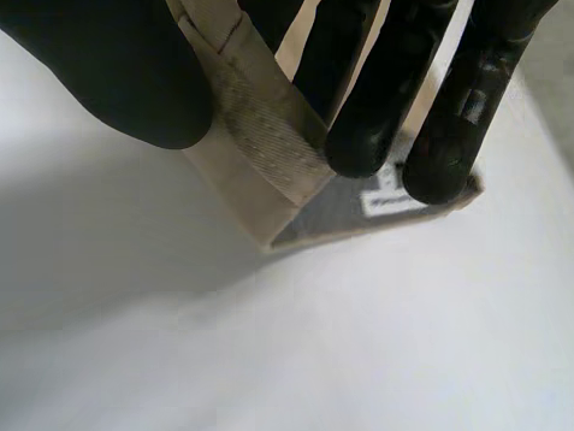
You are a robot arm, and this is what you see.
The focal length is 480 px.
is the point at (425, 264) nearer to camera compared to the point at (140, 187)
A. Yes B. No
Answer:
B
How much further away from here is the point at (317, 249) than the point at (216, 283)?
A. 0.031 m B. 0.053 m
Answer:
B
Estimate the distance from the camera to the point at (509, 230).
A. 1.582 m B. 0.844 m C. 0.451 m
Answer:
C
